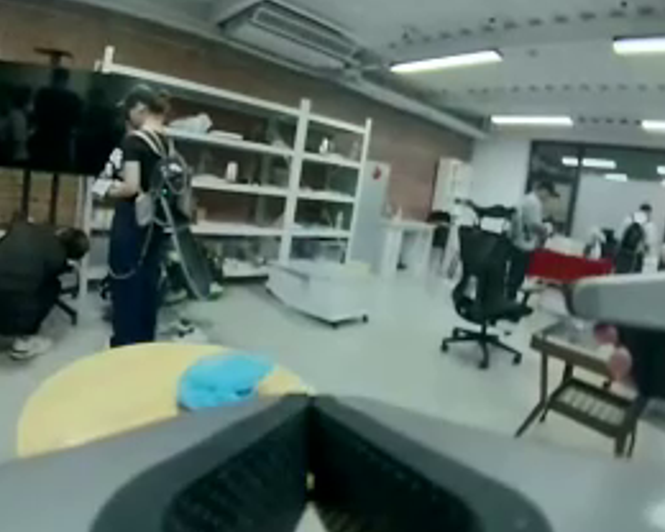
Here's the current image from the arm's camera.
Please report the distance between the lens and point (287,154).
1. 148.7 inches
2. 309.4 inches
1.
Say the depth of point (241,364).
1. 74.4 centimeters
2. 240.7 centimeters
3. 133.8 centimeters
1.
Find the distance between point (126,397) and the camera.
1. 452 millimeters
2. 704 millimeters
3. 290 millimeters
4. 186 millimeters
2.
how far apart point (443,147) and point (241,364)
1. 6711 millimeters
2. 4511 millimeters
1.
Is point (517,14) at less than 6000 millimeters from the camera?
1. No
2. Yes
2.
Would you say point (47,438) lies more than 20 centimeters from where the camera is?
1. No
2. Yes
2.
